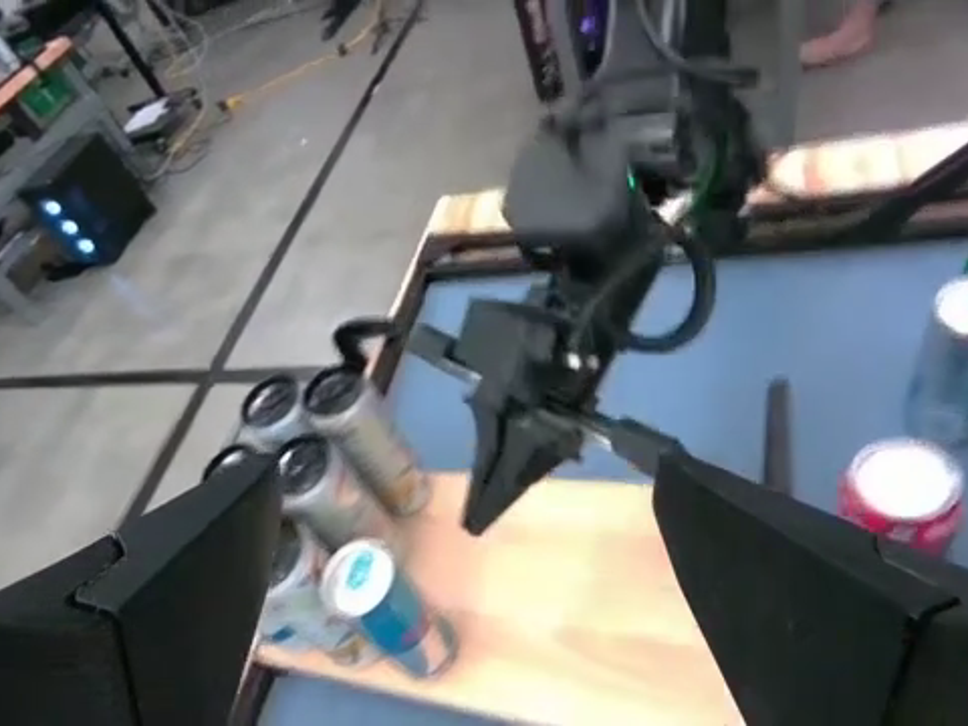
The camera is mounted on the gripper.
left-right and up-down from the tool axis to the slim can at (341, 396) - Left: 6.3 cm, down: 14.3 cm
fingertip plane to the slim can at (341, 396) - 38.7 cm
